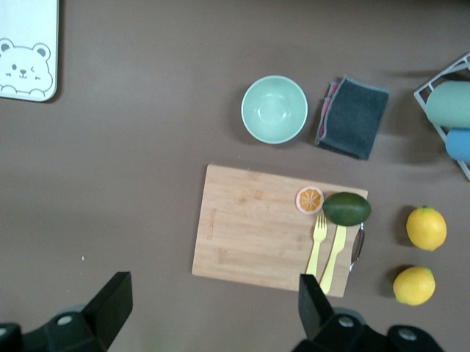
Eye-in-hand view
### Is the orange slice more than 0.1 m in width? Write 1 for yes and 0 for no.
0

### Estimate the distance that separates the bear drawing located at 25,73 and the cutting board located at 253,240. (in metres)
0.568 m.

